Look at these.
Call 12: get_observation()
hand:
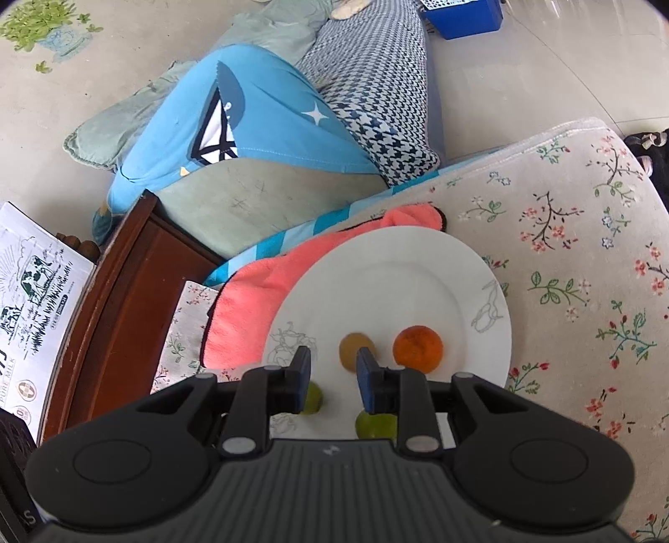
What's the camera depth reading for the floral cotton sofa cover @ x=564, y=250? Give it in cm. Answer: around 17.1 centimetres
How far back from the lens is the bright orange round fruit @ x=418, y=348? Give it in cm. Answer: around 17.7 centimetres
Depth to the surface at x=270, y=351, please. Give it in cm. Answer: around 27.5 centimetres
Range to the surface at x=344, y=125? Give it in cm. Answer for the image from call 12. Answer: around 32.6 centimetres
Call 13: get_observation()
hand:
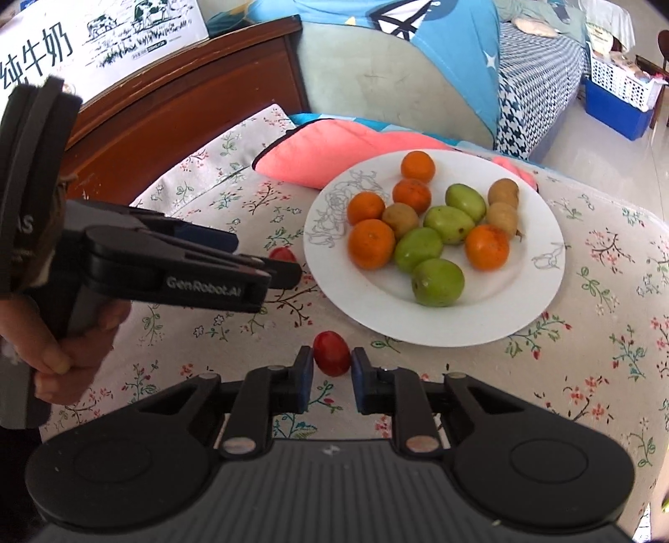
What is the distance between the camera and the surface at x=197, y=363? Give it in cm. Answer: around 20.5 centimetres
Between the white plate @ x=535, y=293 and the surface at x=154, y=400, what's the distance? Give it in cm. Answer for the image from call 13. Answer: around 21.0 centimetres
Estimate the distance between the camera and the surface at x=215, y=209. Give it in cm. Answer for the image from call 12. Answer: around 42.7 centimetres
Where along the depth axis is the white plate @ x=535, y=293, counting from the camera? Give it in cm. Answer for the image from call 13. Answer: around 17.3 centimetres
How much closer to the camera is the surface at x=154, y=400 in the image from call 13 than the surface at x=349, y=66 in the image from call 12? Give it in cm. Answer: 44.2 centimetres
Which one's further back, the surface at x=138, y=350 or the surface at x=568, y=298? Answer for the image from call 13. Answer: the surface at x=138, y=350
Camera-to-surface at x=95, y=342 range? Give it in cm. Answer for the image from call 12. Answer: around 33.0 centimetres
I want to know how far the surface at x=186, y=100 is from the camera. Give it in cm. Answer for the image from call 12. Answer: around 27.2 centimetres
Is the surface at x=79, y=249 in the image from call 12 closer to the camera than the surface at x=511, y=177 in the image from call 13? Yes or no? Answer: no
